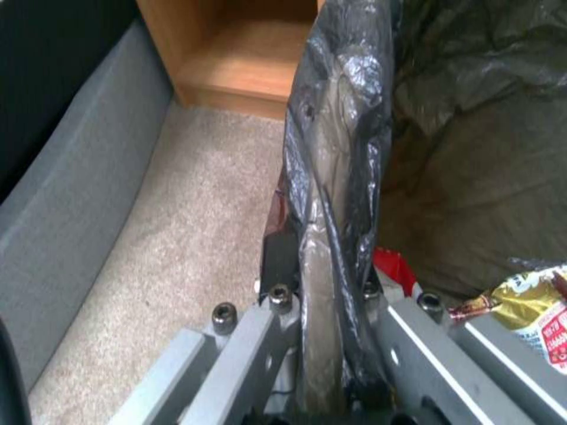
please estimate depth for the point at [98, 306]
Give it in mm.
573 mm
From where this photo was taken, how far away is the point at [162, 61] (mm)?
658 mm
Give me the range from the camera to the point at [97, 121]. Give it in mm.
542 mm
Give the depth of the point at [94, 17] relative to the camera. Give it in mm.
521 mm
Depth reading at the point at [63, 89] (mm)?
501 mm
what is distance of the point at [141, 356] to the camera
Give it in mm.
520 mm
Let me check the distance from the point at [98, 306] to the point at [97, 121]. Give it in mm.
272 mm
